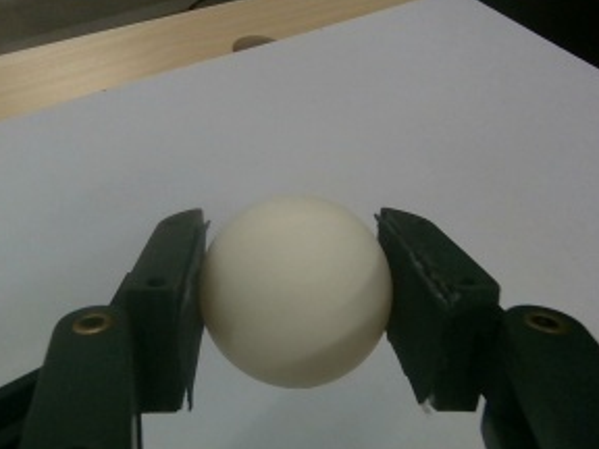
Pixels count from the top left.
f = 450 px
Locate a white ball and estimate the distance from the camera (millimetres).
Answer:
column 296, row 292, 78 mm
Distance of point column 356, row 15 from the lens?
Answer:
roughly 466 mm
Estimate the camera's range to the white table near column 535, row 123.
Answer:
roughly 367 mm
